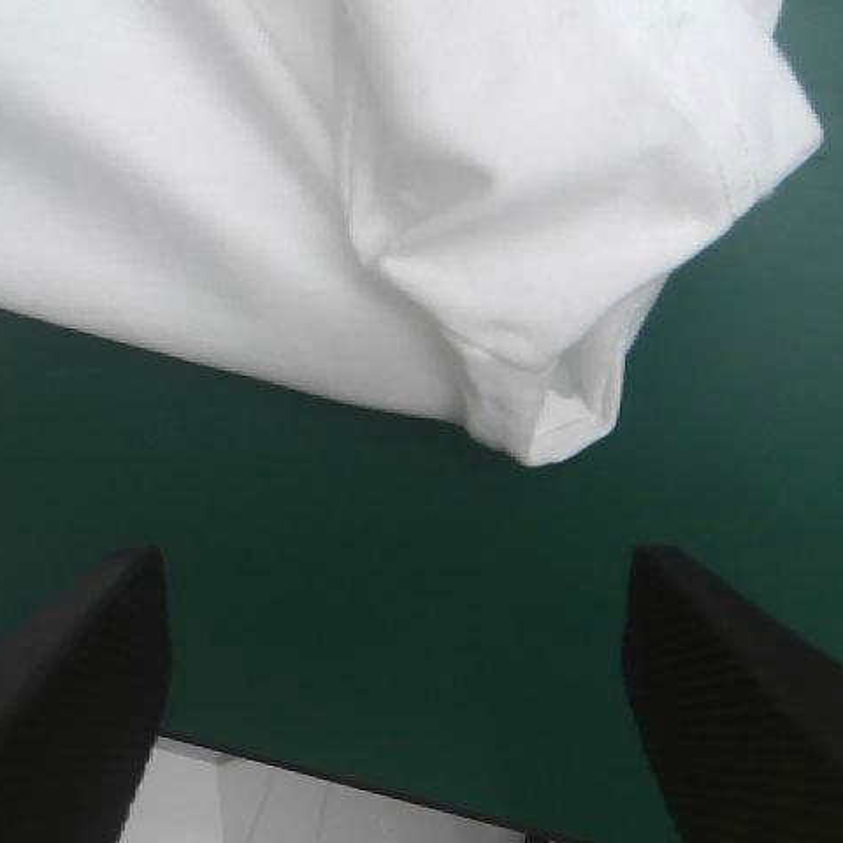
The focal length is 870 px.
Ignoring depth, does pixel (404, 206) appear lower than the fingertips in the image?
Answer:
no
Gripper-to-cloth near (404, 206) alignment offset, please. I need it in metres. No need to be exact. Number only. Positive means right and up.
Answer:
[0.00, 0.05]
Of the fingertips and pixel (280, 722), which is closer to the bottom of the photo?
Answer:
pixel (280, 722)
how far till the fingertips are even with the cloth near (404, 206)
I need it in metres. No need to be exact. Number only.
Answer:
0.04
